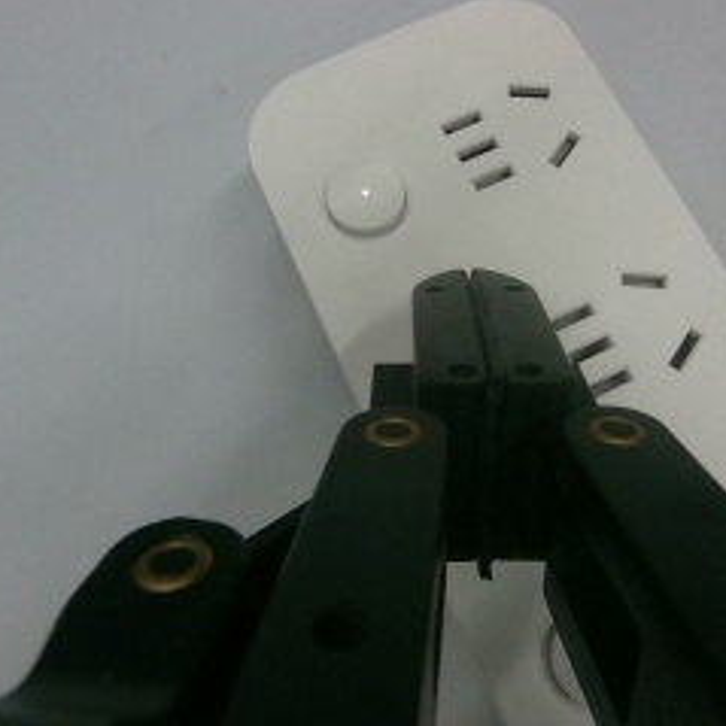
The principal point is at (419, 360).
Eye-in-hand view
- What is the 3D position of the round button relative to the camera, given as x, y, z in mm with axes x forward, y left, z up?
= 117, 9, 29
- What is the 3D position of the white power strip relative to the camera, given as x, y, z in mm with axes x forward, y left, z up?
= 120, -6, 37
